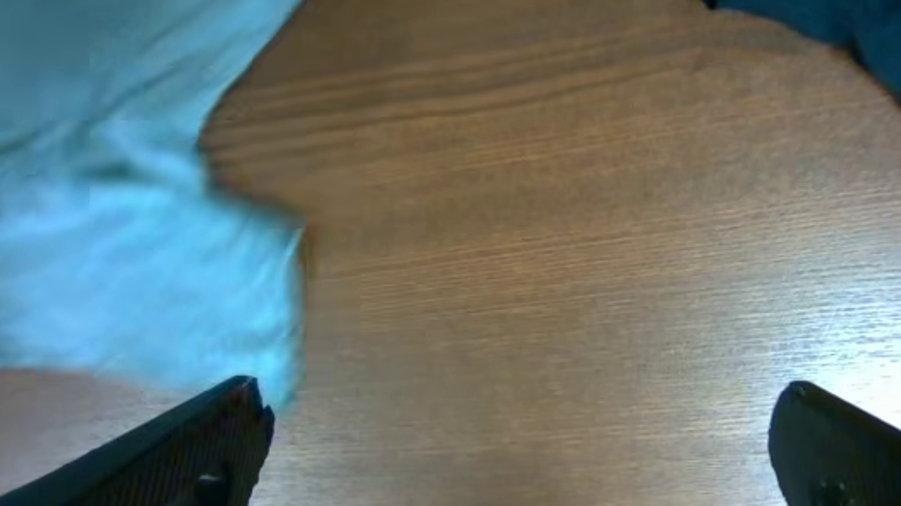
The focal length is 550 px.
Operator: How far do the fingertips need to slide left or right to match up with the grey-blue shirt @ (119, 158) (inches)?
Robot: Roughly 8.7 in to the left for the grey-blue shirt @ (119, 158).
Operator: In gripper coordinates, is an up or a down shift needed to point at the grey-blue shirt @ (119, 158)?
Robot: To aim directly at the grey-blue shirt @ (119, 158), the end effector must shift, in its own frame, down.
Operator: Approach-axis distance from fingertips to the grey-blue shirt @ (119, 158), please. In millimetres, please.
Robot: Approximately 209 mm.
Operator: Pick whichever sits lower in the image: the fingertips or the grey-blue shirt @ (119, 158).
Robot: In the image, the fingertips appear lower than the grey-blue shirt @ (119, 158).
